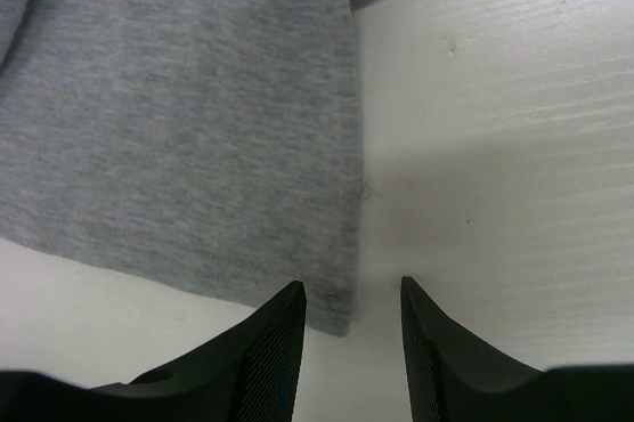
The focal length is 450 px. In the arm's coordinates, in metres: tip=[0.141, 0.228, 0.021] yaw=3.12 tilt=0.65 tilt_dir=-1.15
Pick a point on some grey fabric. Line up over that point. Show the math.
Grey fabric: pixel (180, 147)
Going straight down, the gripper lands at: (361, 278)
Offset right in the image ≈ -0.067 m
Offset up in the image ≈ 0.045 m
Image right, in the arm's axes = (cos(yaw), sin(yaw)) = (cos(3.12), sin(3.12)) = (-1.000, 0.022)
Image up, in the arm's axes = (-sin(yaw), cos(yaw)) = (-0.022, -1.000)
Move = offset right * image right + offset up * image up = -0.067 * (-1.000, 0.022) + 0.045 * (-0.022, -1.000) = (0.066, -0.046) m
New position = tip + move = (0.141, 0.228) + (0.066, -0.046) = (0.207, 0.182) m
Distance to move = sqrt(0.066^2 + (-0.046)^2) = 0.080 m
Lined up before moving (within 0.02 m)? 0.080 >= 0.02, so no
